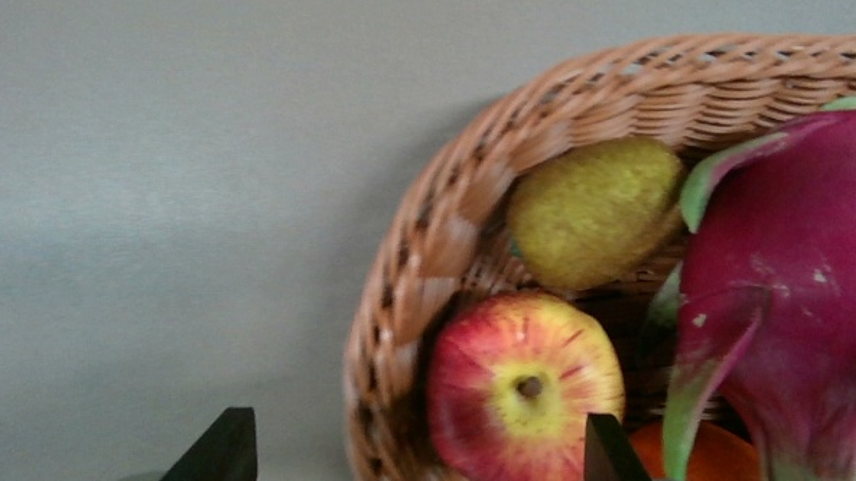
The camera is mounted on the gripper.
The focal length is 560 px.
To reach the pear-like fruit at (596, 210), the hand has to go right.
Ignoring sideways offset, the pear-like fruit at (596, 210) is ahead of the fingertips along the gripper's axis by 28 millimeters.
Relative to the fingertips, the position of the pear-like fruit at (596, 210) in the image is higher.
